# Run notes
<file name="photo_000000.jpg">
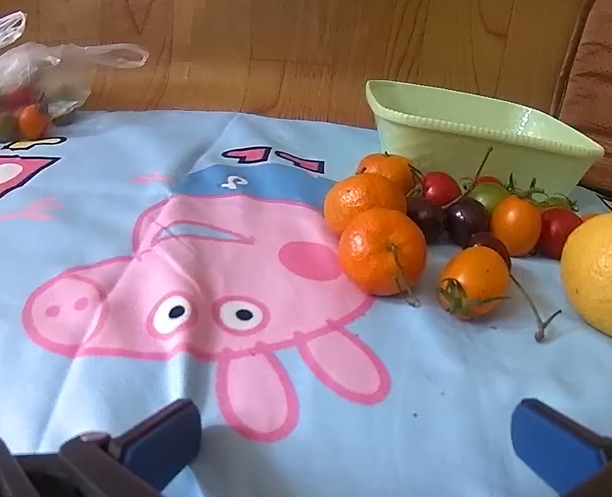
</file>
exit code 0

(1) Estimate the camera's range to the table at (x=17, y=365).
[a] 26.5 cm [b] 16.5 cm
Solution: b
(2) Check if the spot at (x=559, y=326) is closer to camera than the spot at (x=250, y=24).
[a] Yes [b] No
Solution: a
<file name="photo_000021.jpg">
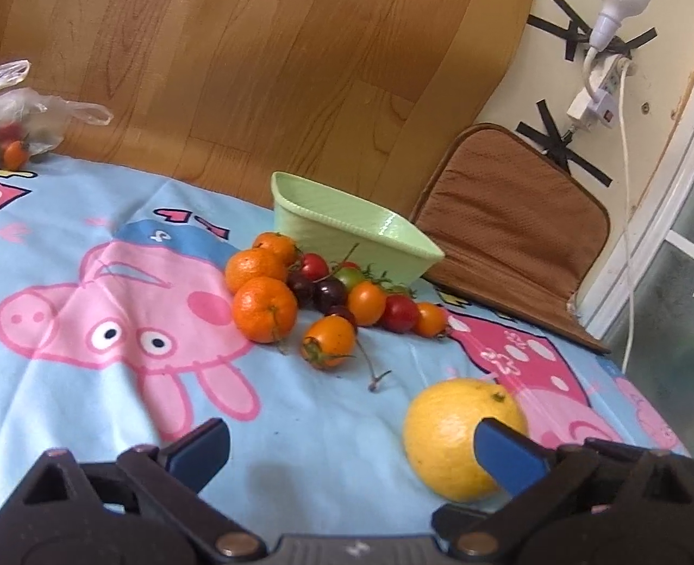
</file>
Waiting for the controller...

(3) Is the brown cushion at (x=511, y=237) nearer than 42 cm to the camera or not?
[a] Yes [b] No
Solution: b
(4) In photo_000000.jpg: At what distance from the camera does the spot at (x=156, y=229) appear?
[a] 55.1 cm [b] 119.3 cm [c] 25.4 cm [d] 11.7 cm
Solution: c
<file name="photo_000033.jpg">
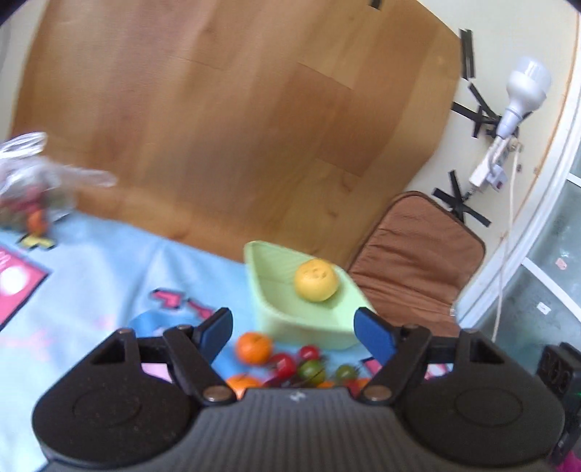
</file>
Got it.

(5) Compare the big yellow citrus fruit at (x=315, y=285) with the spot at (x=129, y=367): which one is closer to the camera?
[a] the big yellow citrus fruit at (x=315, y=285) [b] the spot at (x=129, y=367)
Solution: b
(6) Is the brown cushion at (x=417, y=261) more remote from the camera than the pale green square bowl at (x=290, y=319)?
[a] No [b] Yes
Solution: b
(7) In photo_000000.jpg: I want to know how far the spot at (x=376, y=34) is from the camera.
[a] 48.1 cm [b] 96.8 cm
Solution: a
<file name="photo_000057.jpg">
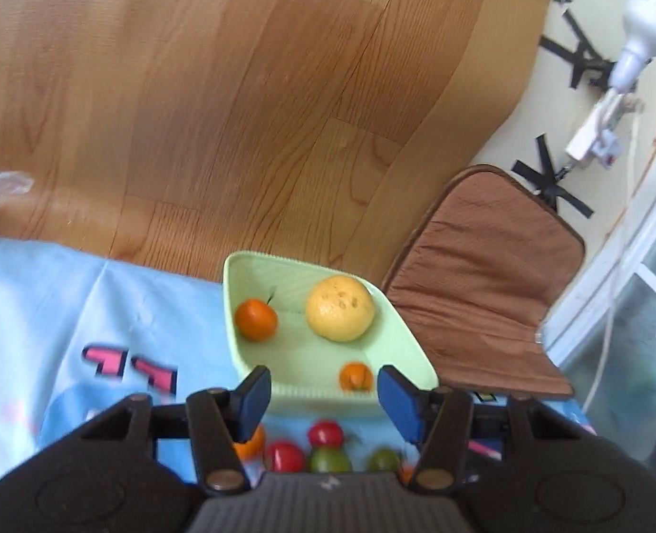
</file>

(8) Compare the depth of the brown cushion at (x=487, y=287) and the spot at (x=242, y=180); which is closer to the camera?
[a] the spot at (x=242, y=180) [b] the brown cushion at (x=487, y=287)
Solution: a
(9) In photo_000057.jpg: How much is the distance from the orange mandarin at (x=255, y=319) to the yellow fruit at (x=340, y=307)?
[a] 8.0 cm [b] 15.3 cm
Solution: a
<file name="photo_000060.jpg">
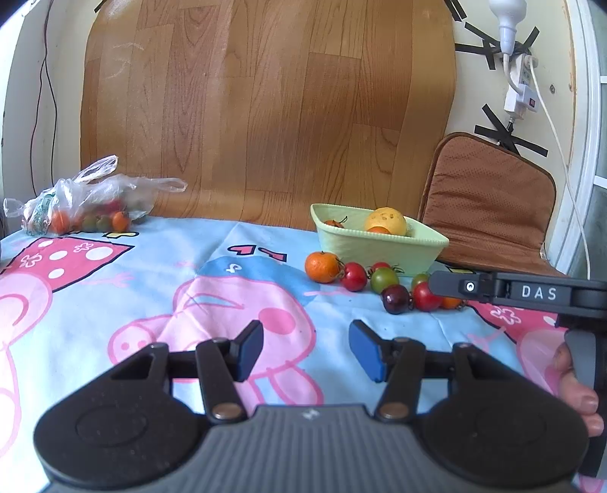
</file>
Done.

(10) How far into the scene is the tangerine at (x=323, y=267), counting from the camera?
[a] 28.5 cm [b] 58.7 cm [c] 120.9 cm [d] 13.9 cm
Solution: a
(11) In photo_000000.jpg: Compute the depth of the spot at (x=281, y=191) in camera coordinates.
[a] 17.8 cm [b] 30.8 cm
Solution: b
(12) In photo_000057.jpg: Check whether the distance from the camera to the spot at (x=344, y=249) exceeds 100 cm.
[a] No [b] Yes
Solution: a
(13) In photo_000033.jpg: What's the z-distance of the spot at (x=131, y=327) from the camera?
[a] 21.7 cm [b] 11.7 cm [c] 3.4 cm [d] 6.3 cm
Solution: a
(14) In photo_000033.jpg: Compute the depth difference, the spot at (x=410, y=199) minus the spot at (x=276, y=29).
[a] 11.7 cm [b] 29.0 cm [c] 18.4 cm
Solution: c
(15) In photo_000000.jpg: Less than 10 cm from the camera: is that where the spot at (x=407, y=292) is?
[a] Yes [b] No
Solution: b
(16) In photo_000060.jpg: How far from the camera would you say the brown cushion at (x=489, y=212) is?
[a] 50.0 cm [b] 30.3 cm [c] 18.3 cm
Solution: a
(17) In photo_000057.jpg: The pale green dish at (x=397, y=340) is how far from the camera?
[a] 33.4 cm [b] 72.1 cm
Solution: a
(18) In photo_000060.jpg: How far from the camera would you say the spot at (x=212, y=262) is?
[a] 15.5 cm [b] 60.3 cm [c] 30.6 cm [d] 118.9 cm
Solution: c
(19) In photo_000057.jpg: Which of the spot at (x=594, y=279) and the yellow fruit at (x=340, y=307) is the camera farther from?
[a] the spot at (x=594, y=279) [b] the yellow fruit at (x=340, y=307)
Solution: a
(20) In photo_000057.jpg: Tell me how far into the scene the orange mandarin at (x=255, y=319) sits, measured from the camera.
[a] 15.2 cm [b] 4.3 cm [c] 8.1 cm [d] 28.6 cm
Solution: d
